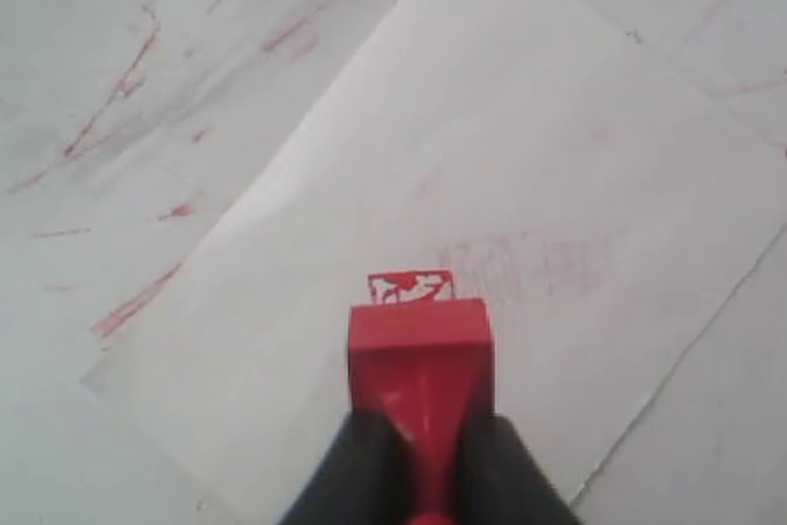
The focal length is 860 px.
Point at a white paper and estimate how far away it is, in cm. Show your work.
Pixel: (474, 200)
Edges: (285, 144), (626, 431)
Span in the image = √((626 - 285)² + (431 - 144)²) = 446 px
Physical span ≈ 10.4 cm
Depth = focal length · physical span / span in the image = 860 · 10.4 / 446 = 20.1 cm
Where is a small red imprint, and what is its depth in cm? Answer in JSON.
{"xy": [406, 284], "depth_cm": 20.2}
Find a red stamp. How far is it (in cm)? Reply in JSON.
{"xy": [417, 352], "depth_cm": 11.3}
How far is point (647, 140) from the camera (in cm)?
20.5
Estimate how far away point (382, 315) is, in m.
0.121
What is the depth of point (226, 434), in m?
0.198
